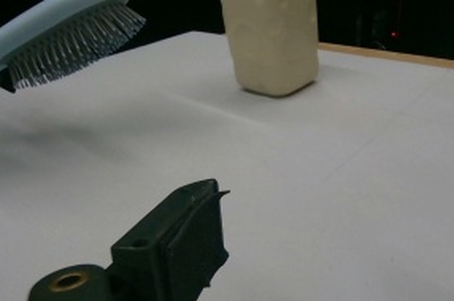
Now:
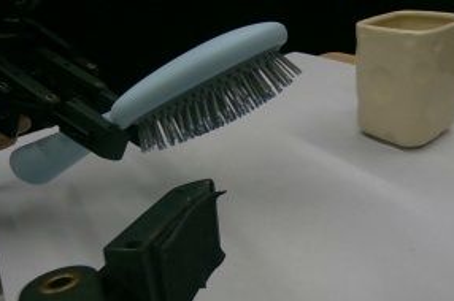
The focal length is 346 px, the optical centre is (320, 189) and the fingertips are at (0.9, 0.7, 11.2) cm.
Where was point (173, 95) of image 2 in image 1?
[37, 33]
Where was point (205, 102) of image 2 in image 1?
[66, 42]
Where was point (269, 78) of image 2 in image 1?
[117, 22]
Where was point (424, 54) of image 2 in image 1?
[273, 10]
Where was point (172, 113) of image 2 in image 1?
[38, 52]
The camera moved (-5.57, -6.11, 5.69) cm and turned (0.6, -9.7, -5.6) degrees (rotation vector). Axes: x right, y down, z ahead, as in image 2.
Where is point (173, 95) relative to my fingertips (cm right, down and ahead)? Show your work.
In image 1: (37, 33)
Lens distortion: small
With the camera's turn undone = (37, 33) rotated by (-0.6, 9.7, 5.6) degrees = (138, 32)
Parallax in y = 32 − 95 = -63 px
Pixels from centre = 32 − 189 = -157 px
Depth = (focal length × move down − pixels from centre × move ahead) / parallax = (346 × (-6.11) − (-157) × 5.69) / (-63) = (-2114.06 − (-893.33)) / (-63) = -1220.73 / (-63) = 19.4 cm
Right of the camera = (x − centre x) × depth / focal length = (173 − 320) × 19.4 / 346 = -8.2 cm
Down from the camera = (y − centre y) × depth / focal length = (95 − 189) × 19.4 / 346 = -5.3 cm
From the fingertips = (right, down, depth) − fingertips = (-8.2, -5.3, 19.4) − (0.9, 0.7, 11.2) = (-9.1, -6.0, 8.2) cm
Between the fingers? no
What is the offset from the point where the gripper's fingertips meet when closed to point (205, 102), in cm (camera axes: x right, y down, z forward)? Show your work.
In image 1: (66, 42)
Lens distortion: small
With the camera's turn undone = (66, 42) rotated by (-0.6, 9.7, 5.6) degrees = (161, 41)
Parallax in y = 41 − 102 = -61 px
Pixels from centre = 41 − 189 = -148 px
Depth = (focal length × move down − pixels from centre × move ahead) / parallax = (346 × (-6.11) − (-148) × 5.69) / (-61) = (-2114.06 − (-842.12)) / (-61) = -1271.94 / (-61) = 20.9 cm
Right of the camera = (x − centre x) × depth / focal length = (205 − 320) × 20.9 / 346 = -6.9 cm
Down from the camera = (y − centre y) × depth / focal length = (102 − 189) × 20.9 / 346 = -5.3 cm
From the fingertips = (right, down, depth) − fingertips = (-6.9, -5.3, 20.9) − (0.9, 0.7, 11.2) = (-7.8, -6.0, 9.7) cm
Between the fingers? no
